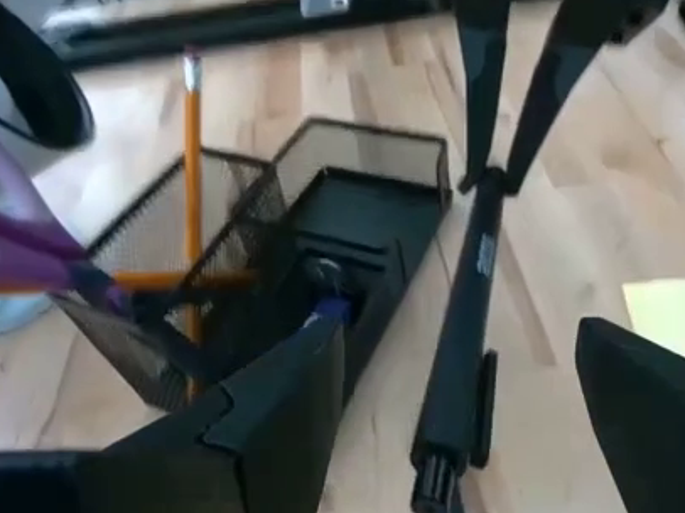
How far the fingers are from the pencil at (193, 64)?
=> 9.4 inches
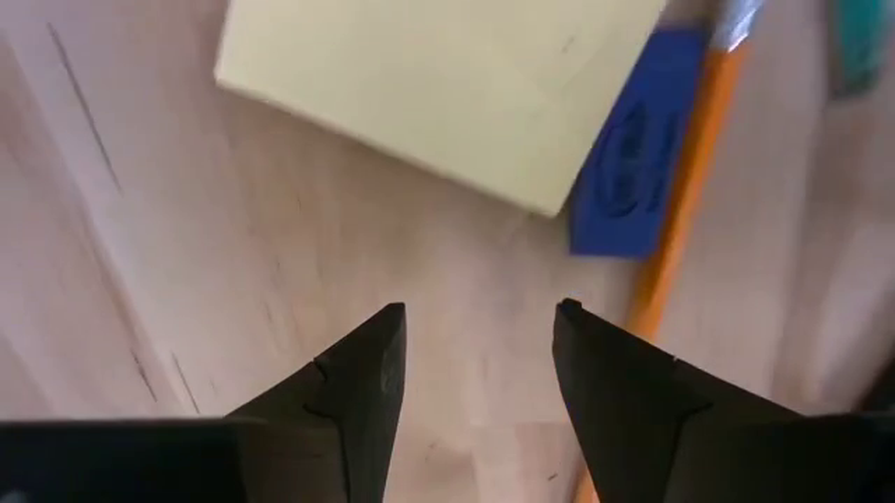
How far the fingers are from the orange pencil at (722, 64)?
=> 3.1 inches
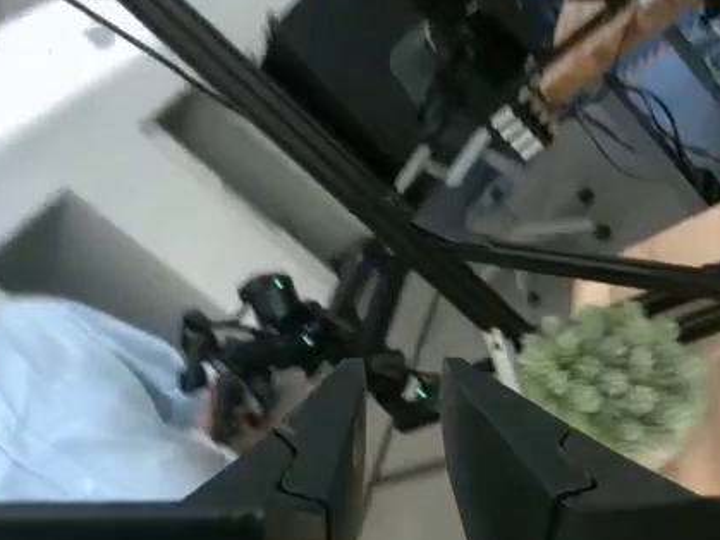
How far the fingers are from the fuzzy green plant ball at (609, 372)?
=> 14.2 inches
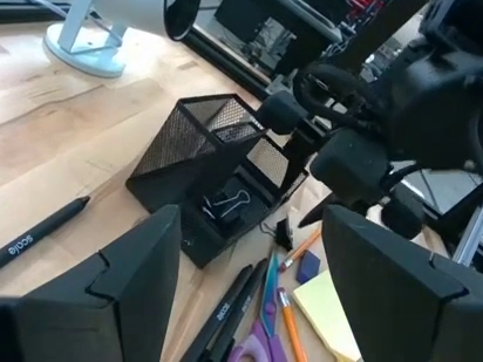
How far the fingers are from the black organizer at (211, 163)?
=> 7.9 inches
